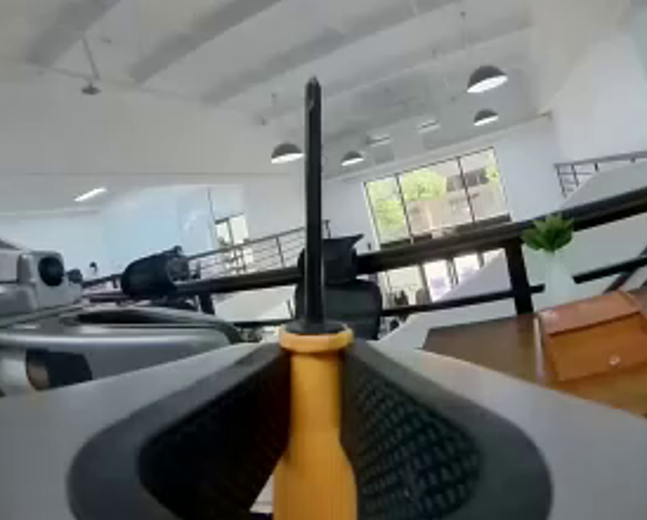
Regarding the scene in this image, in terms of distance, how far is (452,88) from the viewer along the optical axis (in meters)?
5.975

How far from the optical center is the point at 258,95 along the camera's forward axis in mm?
5439

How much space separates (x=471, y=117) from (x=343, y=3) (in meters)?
3.536

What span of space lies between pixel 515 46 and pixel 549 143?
2.014 meters

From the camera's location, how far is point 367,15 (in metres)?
4.095

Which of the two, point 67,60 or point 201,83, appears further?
point 201,83

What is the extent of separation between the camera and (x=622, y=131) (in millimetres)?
3407

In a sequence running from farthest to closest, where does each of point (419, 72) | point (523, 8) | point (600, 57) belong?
1. point (419, 72)
2. point (523, 8)
3. point (600, 57)

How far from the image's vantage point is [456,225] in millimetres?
6588

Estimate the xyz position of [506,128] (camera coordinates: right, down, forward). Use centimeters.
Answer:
(356.7, -239.2, 613.3)

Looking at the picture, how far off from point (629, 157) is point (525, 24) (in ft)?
9.416

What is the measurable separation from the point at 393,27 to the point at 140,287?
469.1 centimetres

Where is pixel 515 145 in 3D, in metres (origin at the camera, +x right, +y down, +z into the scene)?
(3.759, -2.076, 6.194)

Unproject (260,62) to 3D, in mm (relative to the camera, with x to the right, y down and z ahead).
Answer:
(-958, -2923, 4771)

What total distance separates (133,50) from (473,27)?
5072 mm

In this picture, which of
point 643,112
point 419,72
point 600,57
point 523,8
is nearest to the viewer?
point 643,112

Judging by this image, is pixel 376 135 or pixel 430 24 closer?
pixel 430 24

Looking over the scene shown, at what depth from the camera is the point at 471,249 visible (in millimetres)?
1221

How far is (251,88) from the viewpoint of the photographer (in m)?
5.081

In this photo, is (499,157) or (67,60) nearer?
(67,60)

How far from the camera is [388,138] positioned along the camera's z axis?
21.129 ft

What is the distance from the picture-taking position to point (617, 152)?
147.12 inches

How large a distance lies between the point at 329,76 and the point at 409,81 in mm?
1657
